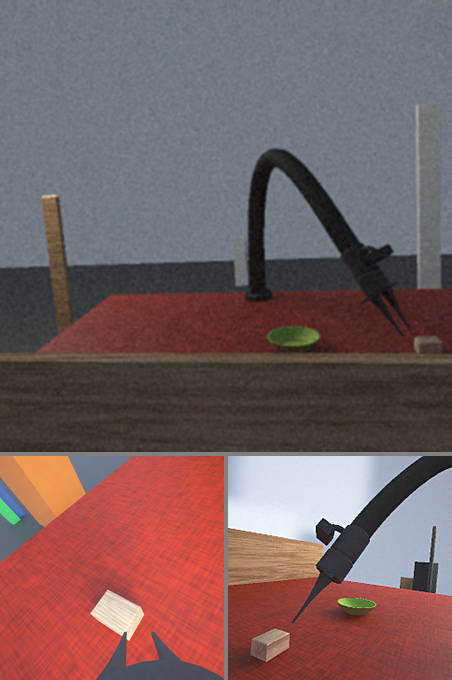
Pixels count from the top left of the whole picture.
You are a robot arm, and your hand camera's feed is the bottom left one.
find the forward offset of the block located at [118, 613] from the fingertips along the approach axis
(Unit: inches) Approximately 1.2 in.
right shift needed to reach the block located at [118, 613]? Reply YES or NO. NO.
